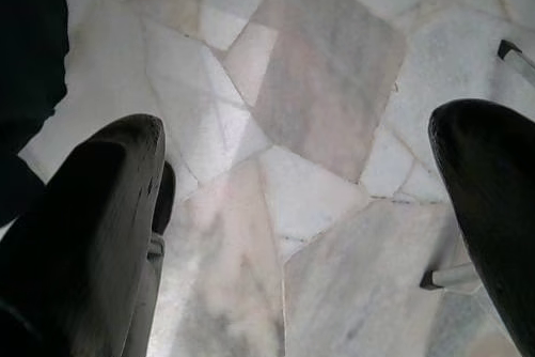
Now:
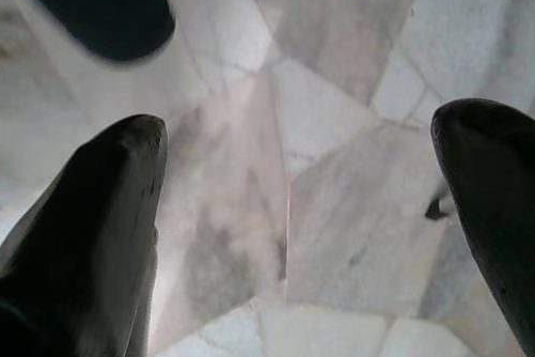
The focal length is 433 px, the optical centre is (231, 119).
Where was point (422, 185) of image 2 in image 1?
[415, 256]
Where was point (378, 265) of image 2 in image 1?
[375, 336]
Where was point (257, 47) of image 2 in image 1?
[243, 137]
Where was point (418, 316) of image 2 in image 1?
out of view
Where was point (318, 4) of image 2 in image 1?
[301, 89]
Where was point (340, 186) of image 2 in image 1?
[333, 264]
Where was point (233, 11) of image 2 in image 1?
[217, 103]
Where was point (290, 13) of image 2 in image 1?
[274, 100]
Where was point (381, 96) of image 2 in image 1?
[370, 173]
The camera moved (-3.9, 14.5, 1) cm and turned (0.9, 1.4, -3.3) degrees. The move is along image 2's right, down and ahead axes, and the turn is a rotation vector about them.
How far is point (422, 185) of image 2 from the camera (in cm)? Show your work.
Same point in image 1: (415, 256)
Lens distortion: small
Without the rotation = (415, 256) rotated by (-0.9, -1.4, 3.3) degrees = (395, 272)
Shift in y = 272 − 185 = 87 px
Pixels from centre = 272 − 119 = 153 px
Depth = (focal length × move down − pixels from centre × move ahead) ÷ shift = (433 × 14.5 − 153 × 1) ÷ 87 = (6278.5 − 153) ÷ 87 = 6125.5 ÷ 87 = 70.4 cm
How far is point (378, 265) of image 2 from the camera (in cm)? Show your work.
Same point in image 1: (375, 336)
Lens distortion: small
Without the rotation = (375, 336) rotated by (-0.9, -1.4, 3.3) degrees = (352, 351)
Shift in y = 351 − 265 = 86 px
Pixels from centre = 351 − 119 = 232 px
Depth = (focal length × move down − pixels from centre × move ahead) ÷ shift = (433 × 14.5 − 232 × 1) ÷ 86 = (6278.5 − 232) ÷ 86 = 6046.5 ÷ 86 = 70.3 cm
